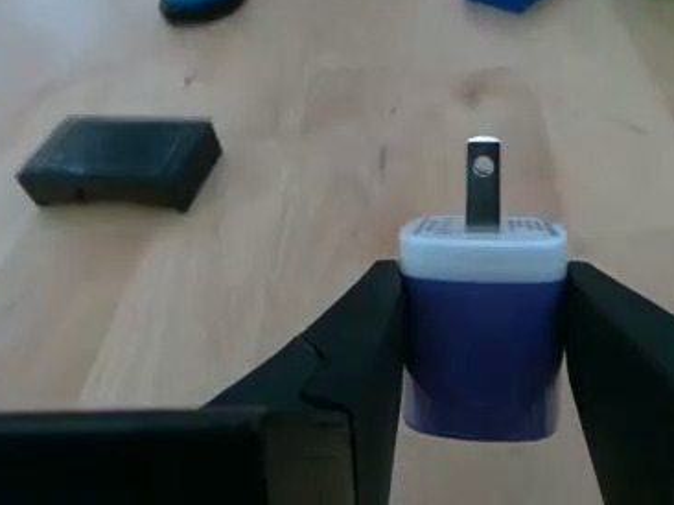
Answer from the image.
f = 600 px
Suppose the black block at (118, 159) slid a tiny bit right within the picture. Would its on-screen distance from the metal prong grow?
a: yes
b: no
b

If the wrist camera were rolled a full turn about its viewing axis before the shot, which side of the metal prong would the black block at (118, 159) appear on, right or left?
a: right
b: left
b

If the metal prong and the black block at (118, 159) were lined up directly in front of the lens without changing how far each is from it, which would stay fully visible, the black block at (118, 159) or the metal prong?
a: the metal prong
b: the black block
a

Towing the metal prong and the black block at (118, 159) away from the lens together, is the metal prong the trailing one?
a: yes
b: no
a

